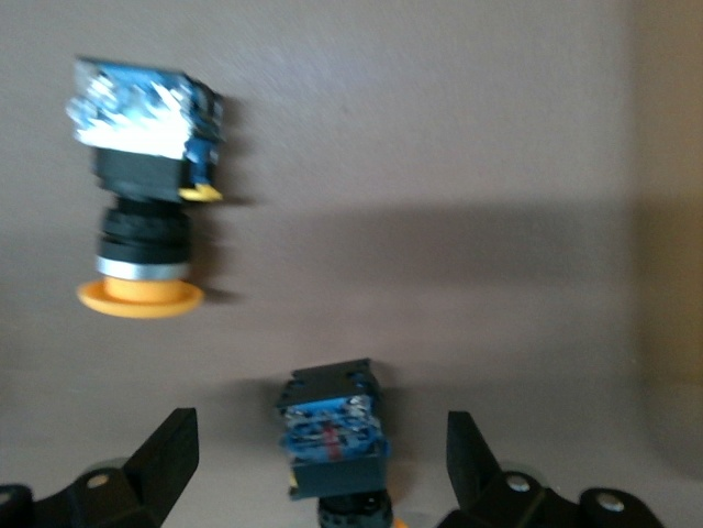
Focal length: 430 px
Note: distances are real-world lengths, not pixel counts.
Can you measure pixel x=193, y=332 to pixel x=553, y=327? about 141 mm
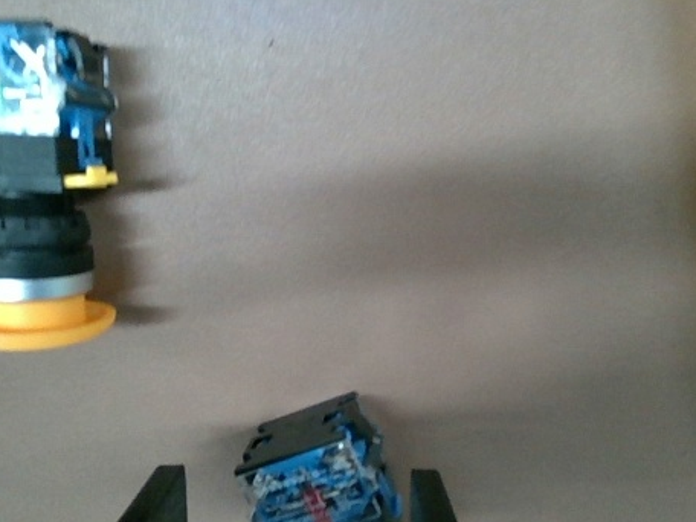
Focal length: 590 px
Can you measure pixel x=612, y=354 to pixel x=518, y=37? about 90 mm
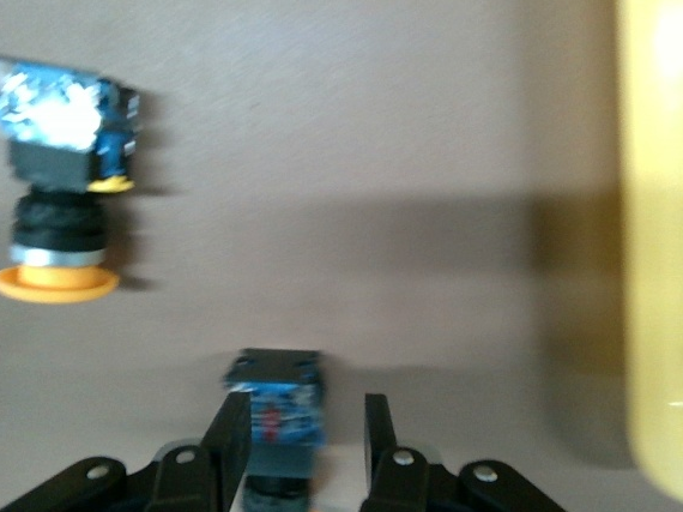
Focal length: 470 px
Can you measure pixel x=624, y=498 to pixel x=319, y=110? about 203 mm
